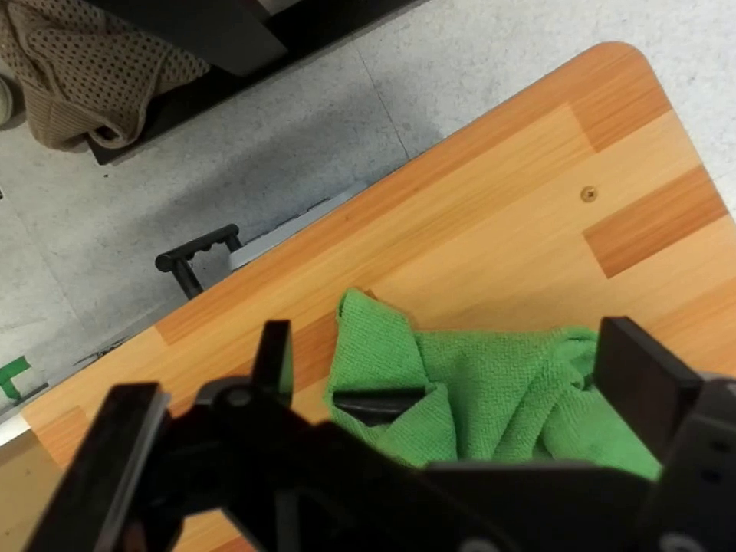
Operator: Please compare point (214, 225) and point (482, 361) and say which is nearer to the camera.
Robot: point (482, 361)
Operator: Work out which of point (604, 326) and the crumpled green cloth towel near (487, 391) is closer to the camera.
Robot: point (604, 326)
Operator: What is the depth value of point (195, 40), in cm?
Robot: 54.8
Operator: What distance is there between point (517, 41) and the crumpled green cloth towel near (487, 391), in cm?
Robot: 69.7
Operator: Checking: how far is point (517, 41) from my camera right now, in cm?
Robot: 84.5
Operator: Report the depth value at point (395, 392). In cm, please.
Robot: 31.6
